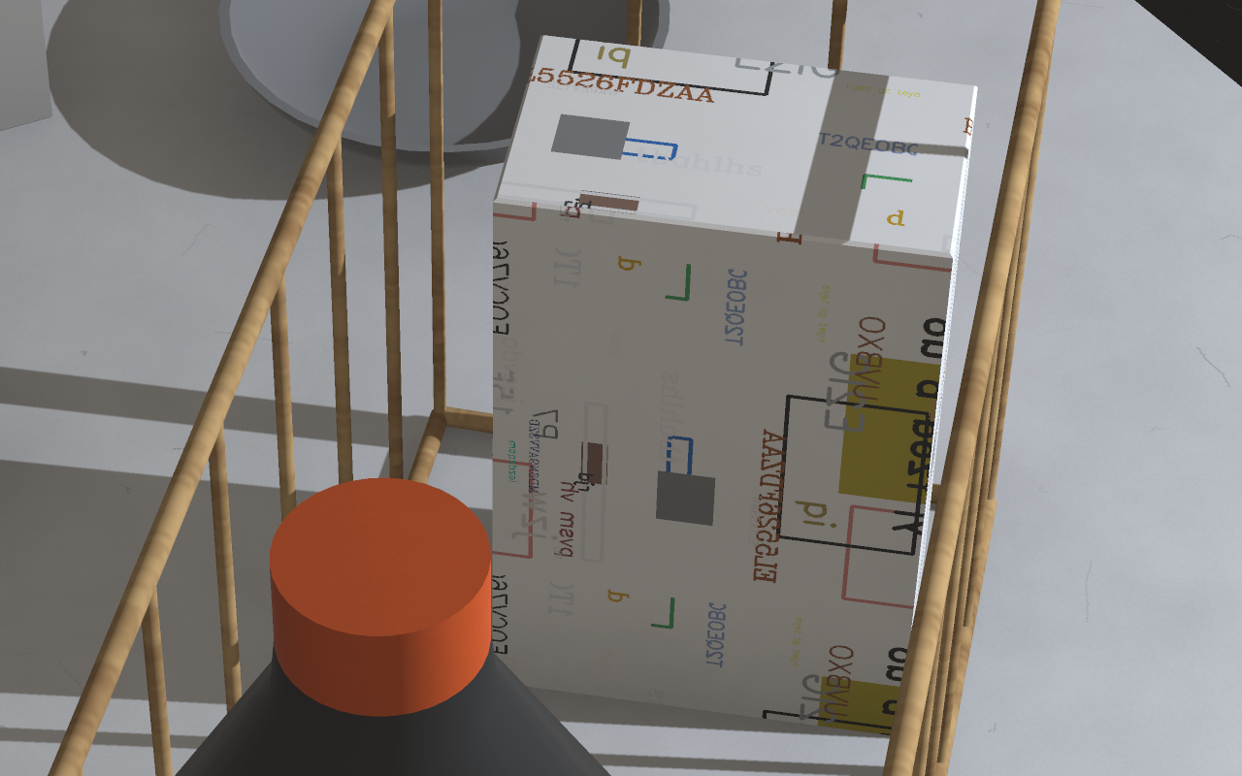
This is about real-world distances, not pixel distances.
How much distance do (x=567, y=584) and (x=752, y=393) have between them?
0.08 metres

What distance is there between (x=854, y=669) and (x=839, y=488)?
0.06 metres

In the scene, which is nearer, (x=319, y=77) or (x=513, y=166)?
(x=513, y=166)

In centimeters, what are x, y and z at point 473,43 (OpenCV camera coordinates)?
(-4.3, -10.0, 108.5)

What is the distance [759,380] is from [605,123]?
0.07 meters

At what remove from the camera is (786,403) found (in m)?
0.83

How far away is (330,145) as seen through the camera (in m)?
0.78

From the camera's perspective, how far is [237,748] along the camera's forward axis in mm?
527

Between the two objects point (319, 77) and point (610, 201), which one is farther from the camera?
point (319, 77)

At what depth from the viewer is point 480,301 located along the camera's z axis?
1.01 m

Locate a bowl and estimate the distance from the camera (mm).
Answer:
[475,65], 1078 mm

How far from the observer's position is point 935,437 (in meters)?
0.88

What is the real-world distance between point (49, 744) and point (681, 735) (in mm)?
151

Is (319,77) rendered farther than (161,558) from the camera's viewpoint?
Yes

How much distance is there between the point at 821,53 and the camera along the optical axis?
109.2 centimetres

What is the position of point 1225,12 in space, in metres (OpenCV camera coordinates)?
(0.244, -0.152, 1.506)

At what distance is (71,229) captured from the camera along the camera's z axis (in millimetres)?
1027

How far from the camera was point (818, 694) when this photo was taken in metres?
0.89
